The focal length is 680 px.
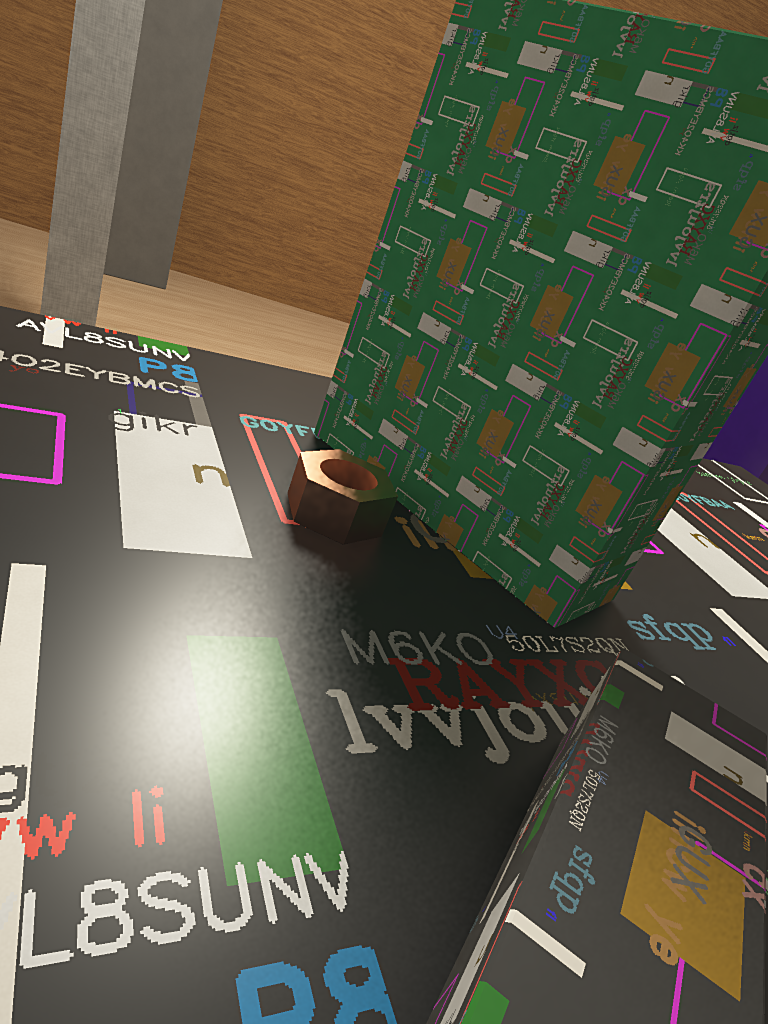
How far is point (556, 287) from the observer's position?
0.25 metres

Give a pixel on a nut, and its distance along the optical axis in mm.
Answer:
(338, 502), 263 mm

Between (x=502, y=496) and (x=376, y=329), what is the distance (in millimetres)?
101

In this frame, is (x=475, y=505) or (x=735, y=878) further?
(x=475, y=505)

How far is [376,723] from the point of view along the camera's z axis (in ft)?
0.64

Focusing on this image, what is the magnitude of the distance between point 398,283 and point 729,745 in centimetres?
22.3

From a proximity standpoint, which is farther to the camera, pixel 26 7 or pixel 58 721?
pixel 26 7

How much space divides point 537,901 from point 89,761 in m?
0.10

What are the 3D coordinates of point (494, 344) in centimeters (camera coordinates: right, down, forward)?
(4.4, -6.7, 27.4)

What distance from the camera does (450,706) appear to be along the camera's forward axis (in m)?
0.21

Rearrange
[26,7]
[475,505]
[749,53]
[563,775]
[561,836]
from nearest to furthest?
[561,836]
[563,775]
[749,53]
[475,505]
[26,7]

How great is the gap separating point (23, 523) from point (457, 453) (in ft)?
0.55

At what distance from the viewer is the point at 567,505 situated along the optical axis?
26.0 centimetres

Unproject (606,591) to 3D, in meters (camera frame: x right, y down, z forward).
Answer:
(0.096, 0.034, 0.292)

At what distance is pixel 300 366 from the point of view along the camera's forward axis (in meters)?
2.42

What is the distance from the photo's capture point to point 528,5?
0.813 ft

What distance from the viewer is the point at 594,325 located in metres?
0.24

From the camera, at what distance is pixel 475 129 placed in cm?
26.9
